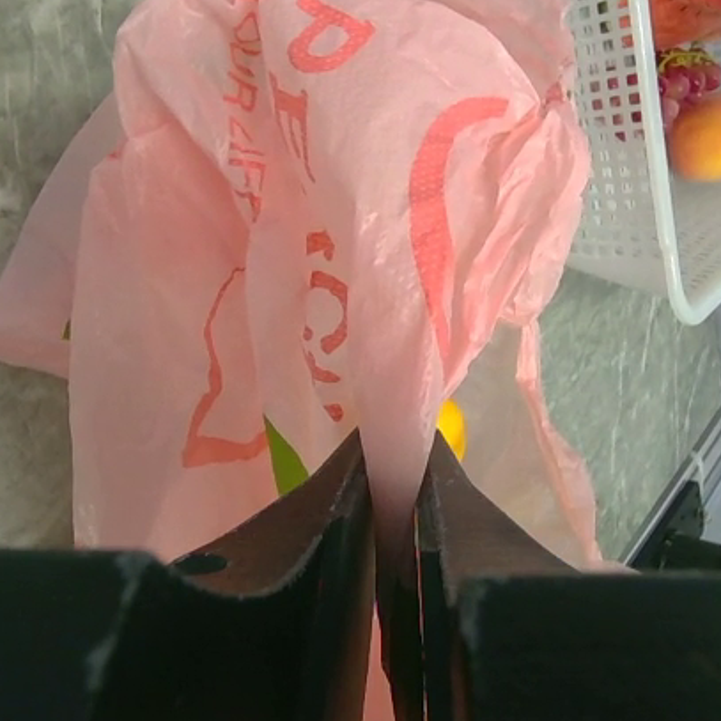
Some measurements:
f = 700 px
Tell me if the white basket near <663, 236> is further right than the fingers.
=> yes
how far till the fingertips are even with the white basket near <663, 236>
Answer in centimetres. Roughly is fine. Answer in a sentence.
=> Along the gripper's pointing direction, the white basket near <663, 236> lies ahead of the fingertips by 23 cm.
